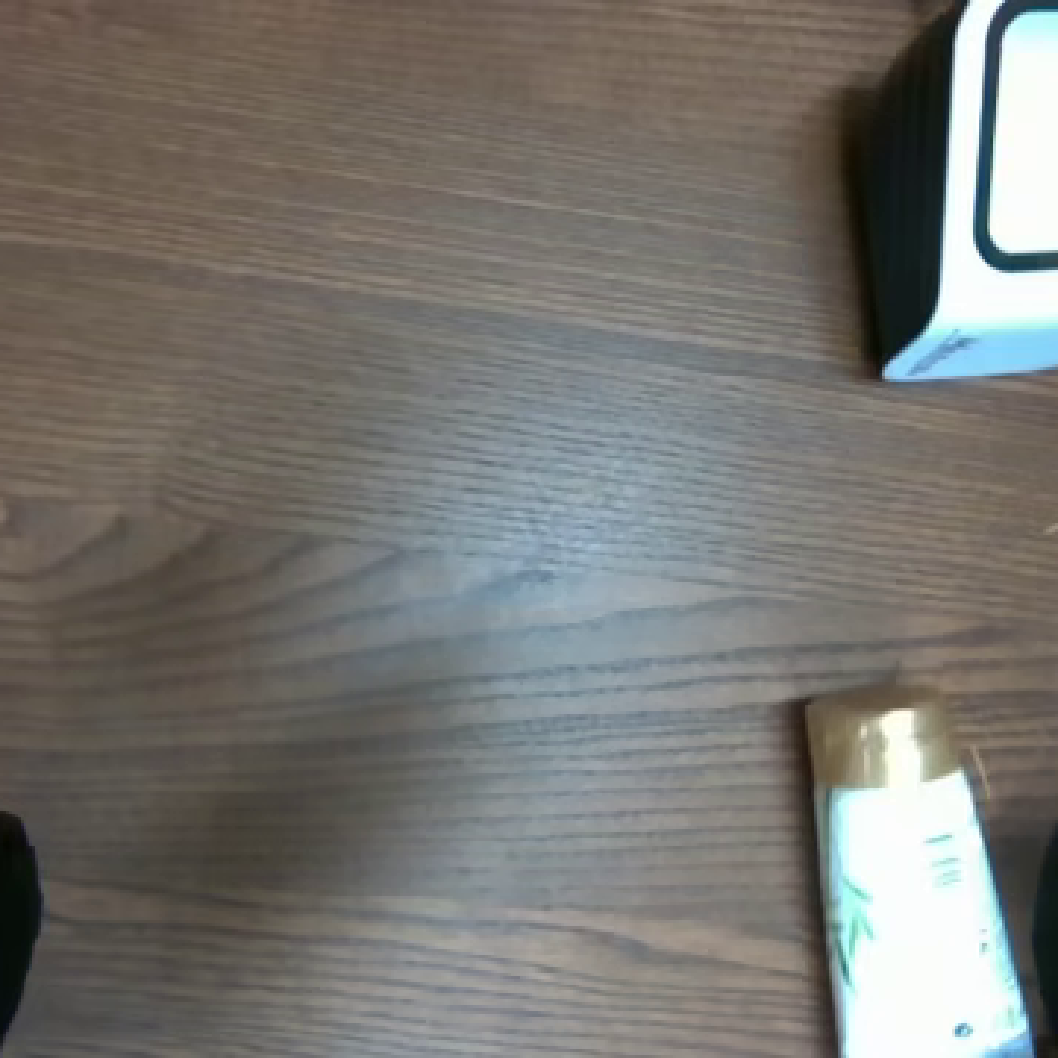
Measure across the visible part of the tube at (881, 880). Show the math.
Real span: about 5.8 cm
Edge pixels: (820, 888), (992, 867)
Span in the image = sqrt((992 - 820)^2 + (888 - 867)^2) = 173 px
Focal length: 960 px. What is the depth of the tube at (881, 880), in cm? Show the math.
Distance = focal length * real span / span in the image = 960 * 5.8 / 173 = 32.2 cm
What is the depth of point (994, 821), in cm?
36.6
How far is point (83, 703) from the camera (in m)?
0.319
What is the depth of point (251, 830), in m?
0.324
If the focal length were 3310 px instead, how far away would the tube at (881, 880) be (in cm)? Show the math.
Distance = focal length * real span / span in the image = 3310 * 5.8 / 173 = 111.0 cm
